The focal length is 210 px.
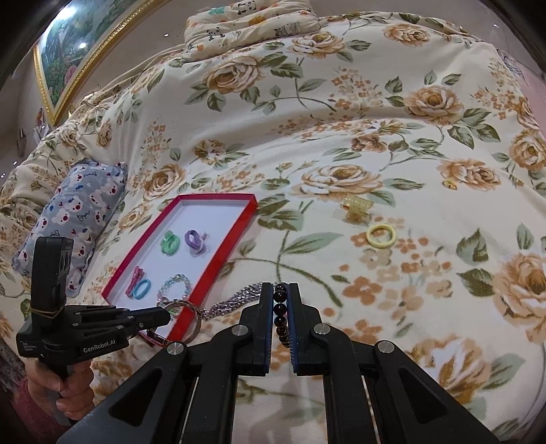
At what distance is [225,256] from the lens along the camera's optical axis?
0.304 meters

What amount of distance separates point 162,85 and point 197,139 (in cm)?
24.1

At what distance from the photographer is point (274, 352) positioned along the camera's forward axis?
18.2 cm

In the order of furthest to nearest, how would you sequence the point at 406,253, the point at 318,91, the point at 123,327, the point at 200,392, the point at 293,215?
the point at 318,91 > the point at 293,215 > the point at 406,253 > the point at 123,327 > the point at 200,392

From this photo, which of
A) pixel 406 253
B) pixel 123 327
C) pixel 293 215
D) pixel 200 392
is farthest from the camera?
pixel 293 215

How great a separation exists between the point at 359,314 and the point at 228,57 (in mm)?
697

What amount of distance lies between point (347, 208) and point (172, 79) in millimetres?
645

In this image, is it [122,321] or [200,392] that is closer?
[200,392]

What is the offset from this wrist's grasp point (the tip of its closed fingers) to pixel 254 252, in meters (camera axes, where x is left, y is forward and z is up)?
(0.033, 0.174, 0.009)

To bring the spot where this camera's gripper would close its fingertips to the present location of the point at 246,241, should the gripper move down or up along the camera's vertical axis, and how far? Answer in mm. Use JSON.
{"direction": "up", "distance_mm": 25}

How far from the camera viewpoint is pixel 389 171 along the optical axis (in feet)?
1.091

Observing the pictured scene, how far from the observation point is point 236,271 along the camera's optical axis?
284mm

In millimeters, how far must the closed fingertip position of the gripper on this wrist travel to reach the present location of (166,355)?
83

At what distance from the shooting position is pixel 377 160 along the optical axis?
369 mm

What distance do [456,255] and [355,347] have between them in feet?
0.715

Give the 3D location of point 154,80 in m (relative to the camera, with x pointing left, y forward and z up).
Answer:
(0.405, 0.465, 0.507)

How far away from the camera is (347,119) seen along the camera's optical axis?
0.489 metres

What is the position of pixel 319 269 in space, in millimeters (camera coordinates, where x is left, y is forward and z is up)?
(-51, 247, -43)

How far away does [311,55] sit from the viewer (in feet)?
1.359

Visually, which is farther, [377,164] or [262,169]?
[262,169]

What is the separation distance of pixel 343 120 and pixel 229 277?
492mm

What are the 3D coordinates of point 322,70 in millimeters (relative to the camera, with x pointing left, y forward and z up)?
(-123, 432, 441)

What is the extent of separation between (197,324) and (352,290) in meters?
0.191

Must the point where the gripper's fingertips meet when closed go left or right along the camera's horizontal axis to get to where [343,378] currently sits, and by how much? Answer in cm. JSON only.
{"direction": "right", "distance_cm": 1.9}

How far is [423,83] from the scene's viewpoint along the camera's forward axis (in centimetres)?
36.5

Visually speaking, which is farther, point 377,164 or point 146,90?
point 146,90

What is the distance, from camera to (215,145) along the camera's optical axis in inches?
22.20
